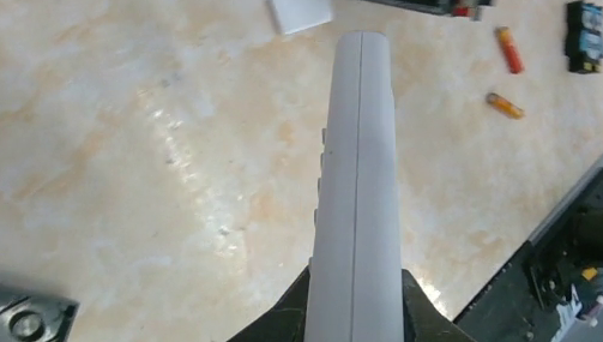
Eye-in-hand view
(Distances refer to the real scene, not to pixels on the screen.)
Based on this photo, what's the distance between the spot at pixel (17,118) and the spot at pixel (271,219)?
14 cm

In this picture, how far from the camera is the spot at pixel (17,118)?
25 cm

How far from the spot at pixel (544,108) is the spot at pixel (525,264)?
16 cm

